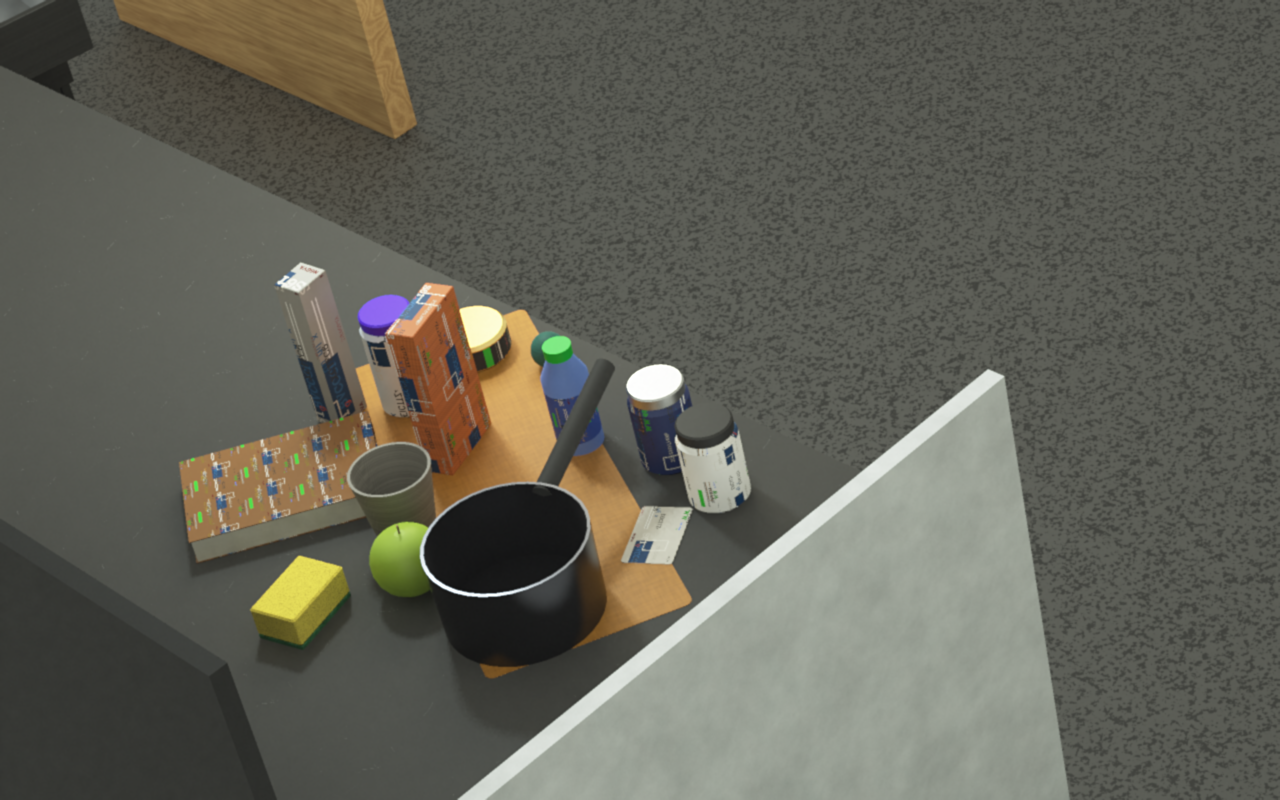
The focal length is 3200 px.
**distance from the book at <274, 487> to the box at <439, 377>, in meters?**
Around 0.22 m.

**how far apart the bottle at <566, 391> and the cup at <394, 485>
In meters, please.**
Around 0.20 m.

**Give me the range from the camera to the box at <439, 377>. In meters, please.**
Around 3.32 m.

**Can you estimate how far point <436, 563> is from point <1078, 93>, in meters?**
Around 2.01 m.

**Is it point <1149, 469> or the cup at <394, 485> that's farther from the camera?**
Point <1149, 469>.

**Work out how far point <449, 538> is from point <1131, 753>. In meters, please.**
Around 0.99 m.

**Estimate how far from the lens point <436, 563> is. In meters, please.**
Around 3.17 m.

